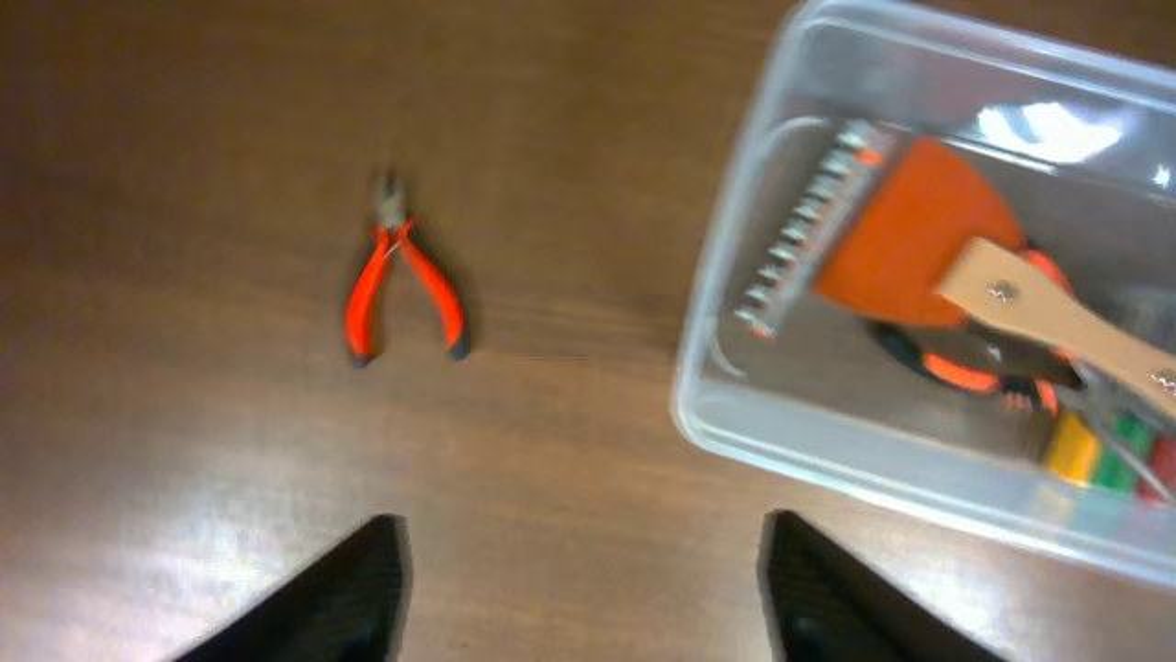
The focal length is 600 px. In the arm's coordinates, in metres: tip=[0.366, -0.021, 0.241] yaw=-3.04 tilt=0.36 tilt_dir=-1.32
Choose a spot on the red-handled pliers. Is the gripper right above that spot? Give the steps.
Red-handled pliers: pixel (394, 219)
Going straight down, the gripper lands at: (613, 348)
Error right in the picture ≈ -0.124 m
Error up in the picture ≈ 0.072 m
Picture right, in the arm's axes = (cos(yaw), sin(yaw)) = (cos(-3.04), sin(-3.04)) = (-0.995, -0.101)
Picture up, in the arm's axes = (-sin(yaw), cos(yaw)) = (0.101, -0.995)
Move = error right × picture right + error up × picture up = -0.124 × (-0.995, -0.101) + 0.072 × (0.101, -0.995) = (0.131, -0.059) m
Target = tip + move = (0.366, -0.021) + (0.131, -0.059) = (0.497, -0.080) m
Distance to move = √(0.131² + (-0.059)²) = 0.144 m
Lined up (within 0.02 m)? 0.144 ≥ 0.02, so no
